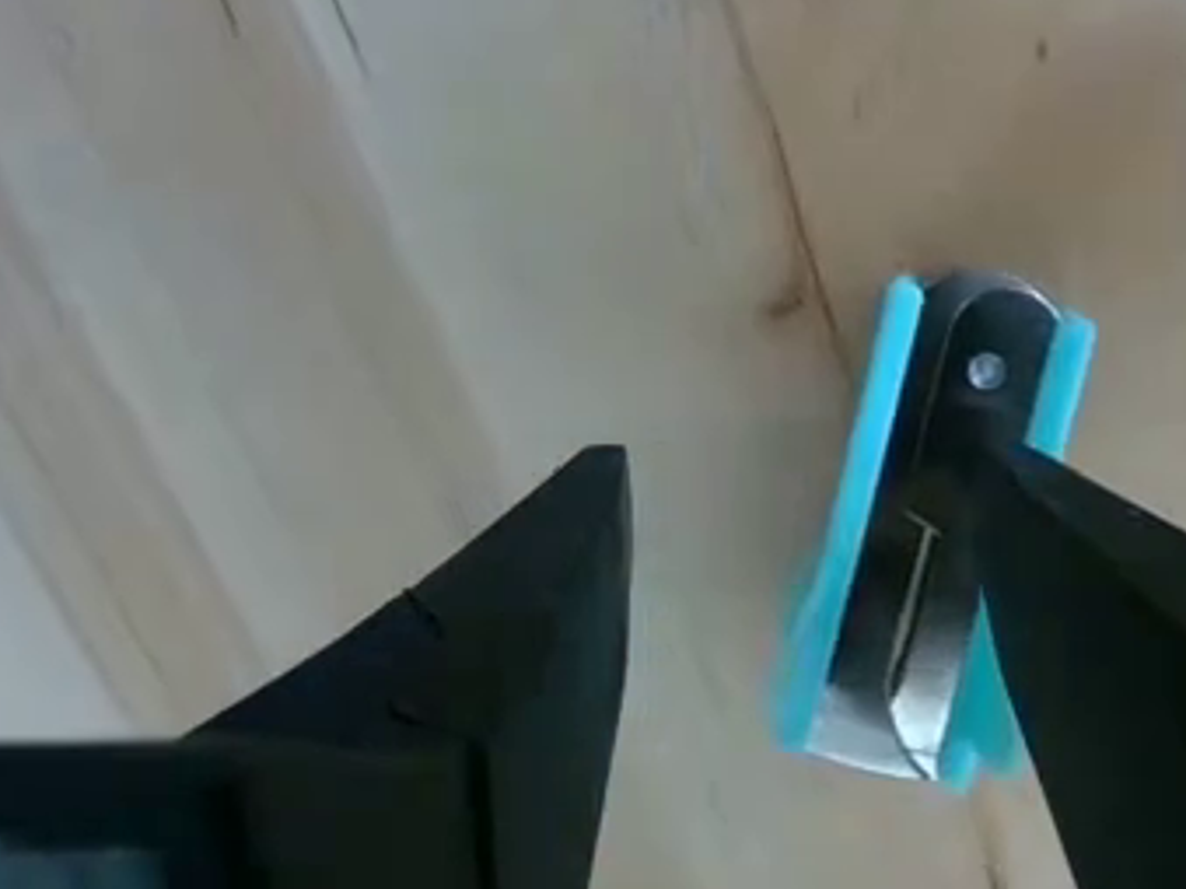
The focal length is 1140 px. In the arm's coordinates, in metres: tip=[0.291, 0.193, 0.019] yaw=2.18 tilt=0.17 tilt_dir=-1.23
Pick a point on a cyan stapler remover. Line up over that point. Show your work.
Cyan stapler remover: pixel (921, 561)
Spot straight below the gripper: (840, 461)
Offset right in the picture: about 0.008 m
Offset up in the picture: about -0.011 m
Picture right, in the arm's axes = (cos(yaw), sin(yaw)) = (cos(2.18), sin(2.18)) = (-0.572, 0.820)
Picture up, in the arm's axes = (-sin(yaw), cos(yaw)) = (-0.820, -0.572)
Move = offset right * picture right + offset up * picture up = 0.008 * (-0.572, 0.820) + (-0.011) * (-0.820, -0.572) = (0.004, 0.013) m
Goal = tip + move = (0.291, 0.193) + (0.004, 0.013) = (0.295, 0.206) m
Distance to move = sqrt(0.004^2 + 0.013^2) = 0.014 m
Lined up to begin with (within 0.02 m)? 0.014 < 0.02, so yes
